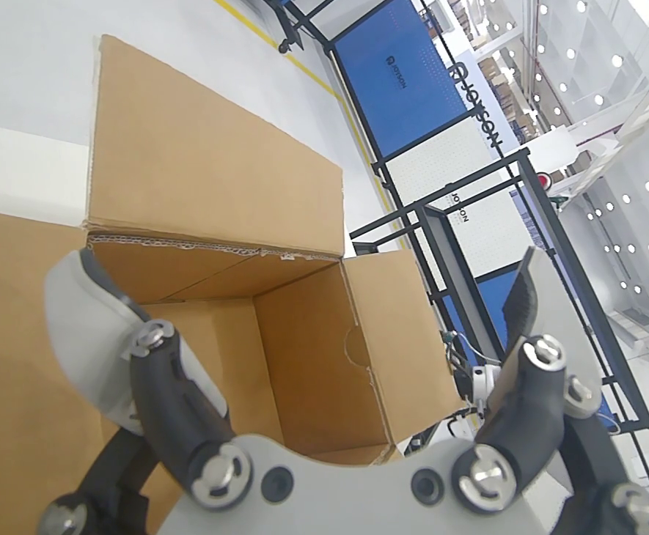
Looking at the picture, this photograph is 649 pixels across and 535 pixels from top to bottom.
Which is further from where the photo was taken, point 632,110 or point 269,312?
point 632,110

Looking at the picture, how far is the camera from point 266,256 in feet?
1.10

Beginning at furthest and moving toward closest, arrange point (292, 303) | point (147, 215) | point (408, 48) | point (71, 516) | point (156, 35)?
point (408, 48) > point (156, 35) > point (292, 303) > point (147, 215) > point (71, 516)

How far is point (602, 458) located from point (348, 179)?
2.83 m

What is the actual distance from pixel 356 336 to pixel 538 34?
5803 millimetres

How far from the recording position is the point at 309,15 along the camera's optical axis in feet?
9.99

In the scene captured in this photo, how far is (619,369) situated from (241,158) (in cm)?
108.9

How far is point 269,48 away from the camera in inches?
96.27

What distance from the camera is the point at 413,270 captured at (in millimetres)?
495

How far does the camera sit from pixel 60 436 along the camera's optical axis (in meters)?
0.15

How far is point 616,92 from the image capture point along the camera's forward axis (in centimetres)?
375.2

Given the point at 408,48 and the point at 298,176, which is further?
the point at 408,48

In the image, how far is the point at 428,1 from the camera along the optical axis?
3.29m

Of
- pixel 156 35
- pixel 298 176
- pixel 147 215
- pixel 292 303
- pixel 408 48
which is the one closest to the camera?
pixel 147 215

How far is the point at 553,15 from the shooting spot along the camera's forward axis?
3924mm

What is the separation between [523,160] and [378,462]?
2.931ft

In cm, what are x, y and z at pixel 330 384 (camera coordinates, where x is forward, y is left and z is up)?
(44.8, -0.8, -14.5)

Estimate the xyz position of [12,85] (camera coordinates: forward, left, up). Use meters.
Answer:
(0.944, 0.870, 0.501)

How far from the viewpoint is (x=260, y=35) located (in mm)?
2397

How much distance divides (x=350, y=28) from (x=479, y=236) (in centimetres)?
251.9

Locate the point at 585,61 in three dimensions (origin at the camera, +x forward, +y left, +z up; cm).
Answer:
(395.0, -337.9, 265.5)

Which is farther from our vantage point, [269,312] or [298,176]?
[269,312]

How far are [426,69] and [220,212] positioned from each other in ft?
11.53
